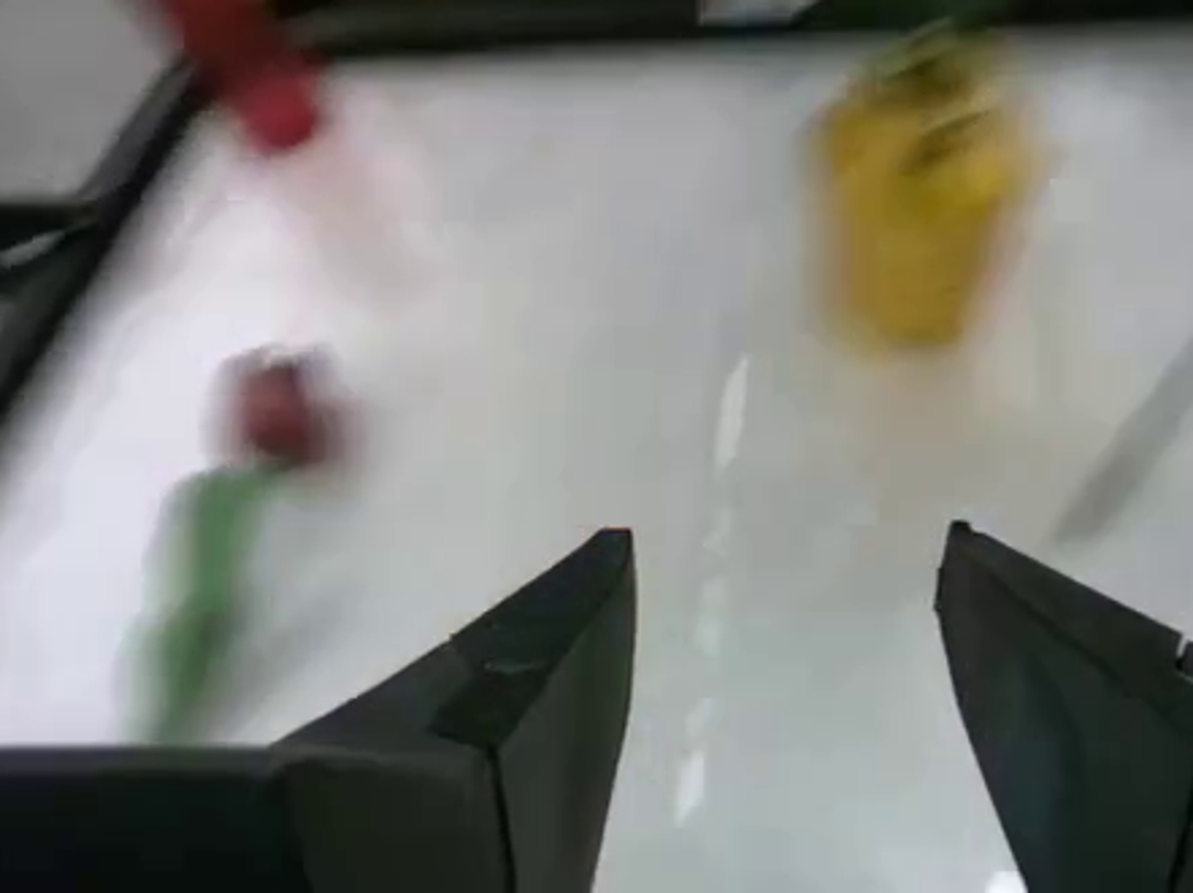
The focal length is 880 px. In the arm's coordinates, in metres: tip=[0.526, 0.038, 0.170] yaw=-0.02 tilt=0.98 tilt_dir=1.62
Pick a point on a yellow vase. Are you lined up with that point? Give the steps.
Yellow vase: pixel (923, 177)
Going straight down, the gripper lands at: (816, 830)
Error right in the image ≈ 0.047 m
Error up in the image ≈ 0.166 m
Image right, in the arm's axes = (cos(yaw), sin(yaw)) = (cos(-0.02), sin(-0.02)) = (1.000, -0.020)
Image up, in the arm's axes = (-sin(yaw), cos(yaw)) = (0.020, 1.000)
Move = error right × image right + error up × image up = 0.047 × (1.000, -0.020) + 0.166 × (0.020, 1.000) = (0.050, 0.165) m
New position = tip + move = (0.526, 0.038) + (0.050, 0.165) = (0.576, 0.203) m
Distance to move = √(0.050² + 0.165²) = 0.172 m
Lined up (within 0.02 m)? 0.172 ≥ 0.02, so no
